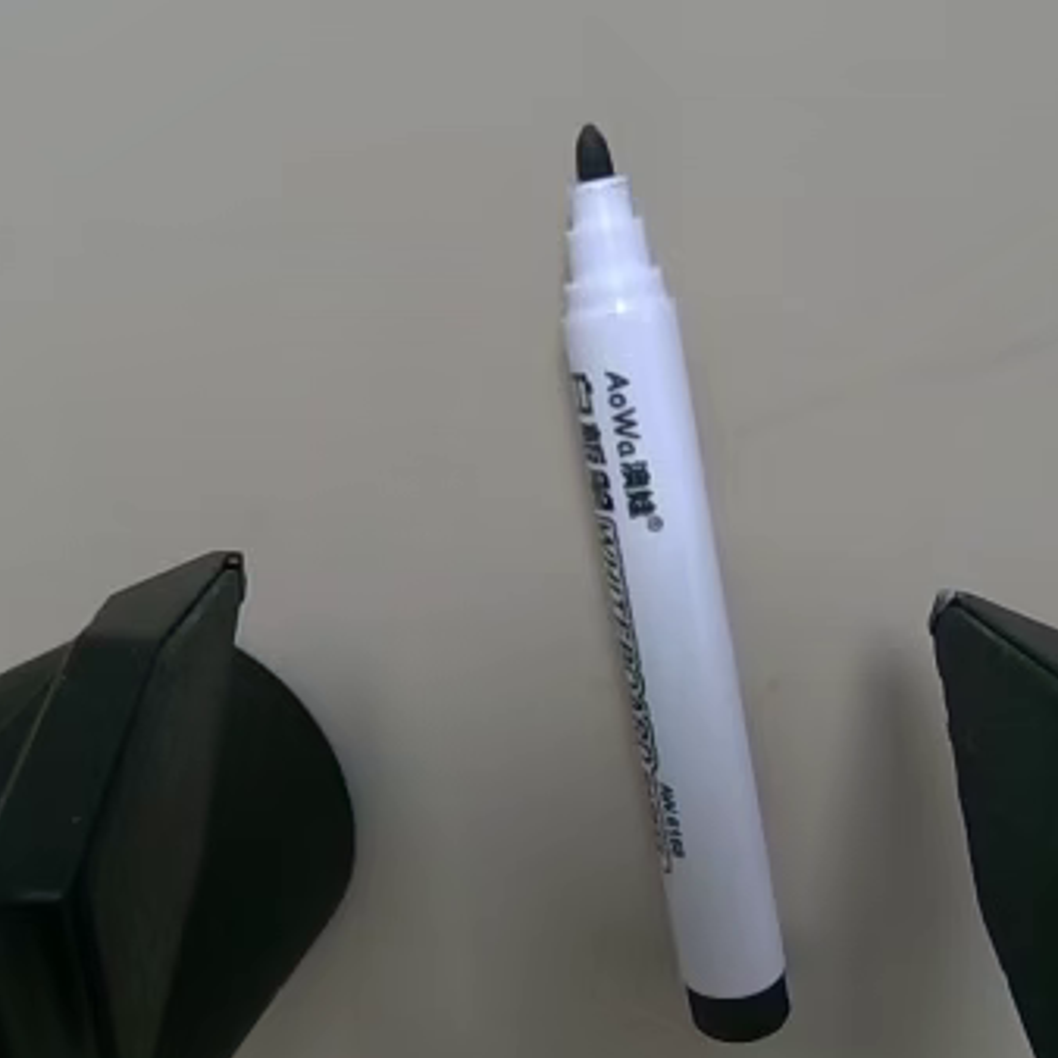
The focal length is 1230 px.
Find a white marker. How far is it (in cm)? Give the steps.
Position in the image: (671, 708)
Edges: (585, 127), (740, 1040)
Size in the image = √((740 - 585)² + (1040 - 127)²) = 926 px
Real size ≈ 12.2 cm
Distance from the camera = focal length × real size / size in the image = 1230 × 12.2 / 926 = 16.2 cm
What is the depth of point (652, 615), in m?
0.15
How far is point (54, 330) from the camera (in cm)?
18.7
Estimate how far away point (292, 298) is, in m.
0.17
